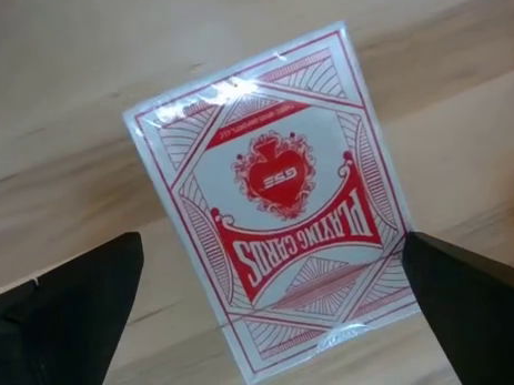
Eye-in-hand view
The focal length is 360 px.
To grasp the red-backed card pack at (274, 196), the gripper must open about 7 cm.
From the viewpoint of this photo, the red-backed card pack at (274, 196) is 12 cm away.
